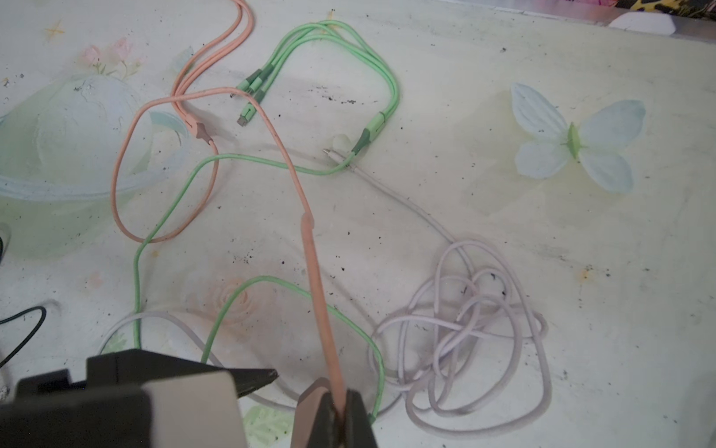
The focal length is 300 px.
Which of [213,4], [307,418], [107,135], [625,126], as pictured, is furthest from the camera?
[213,4]

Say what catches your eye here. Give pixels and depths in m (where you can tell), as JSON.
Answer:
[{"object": "table", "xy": [568, 257], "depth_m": 0.237}, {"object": "pink cable", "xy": [316, 279]}]

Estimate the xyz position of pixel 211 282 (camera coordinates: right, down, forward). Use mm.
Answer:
(-127, 48, 248)

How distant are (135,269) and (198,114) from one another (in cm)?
15.1

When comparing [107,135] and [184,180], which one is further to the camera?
[107,135]

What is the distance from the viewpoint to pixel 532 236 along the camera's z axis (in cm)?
24.3

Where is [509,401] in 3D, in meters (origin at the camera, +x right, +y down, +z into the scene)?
(0.106, 0.118, 0.212)

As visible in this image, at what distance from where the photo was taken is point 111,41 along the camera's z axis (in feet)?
1.09

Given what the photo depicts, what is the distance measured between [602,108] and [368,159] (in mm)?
201

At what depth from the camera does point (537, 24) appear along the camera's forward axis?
0.30 meters

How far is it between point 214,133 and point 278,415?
244mm

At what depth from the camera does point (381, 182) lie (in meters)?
0.26

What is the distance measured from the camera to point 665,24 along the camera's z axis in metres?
0.30

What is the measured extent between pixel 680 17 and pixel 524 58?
0.15 meters

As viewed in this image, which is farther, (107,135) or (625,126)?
(107,135)

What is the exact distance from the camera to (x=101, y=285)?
25.3 cm

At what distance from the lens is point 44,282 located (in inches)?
10.16

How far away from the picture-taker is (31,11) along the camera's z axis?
1.164ft
